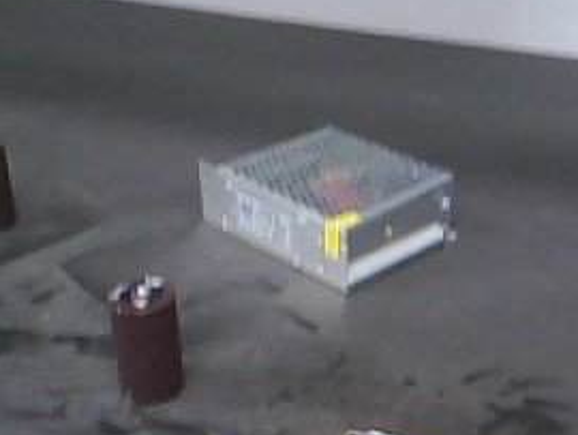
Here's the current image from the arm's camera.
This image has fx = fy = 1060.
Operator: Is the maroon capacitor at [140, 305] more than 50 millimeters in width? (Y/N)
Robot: N
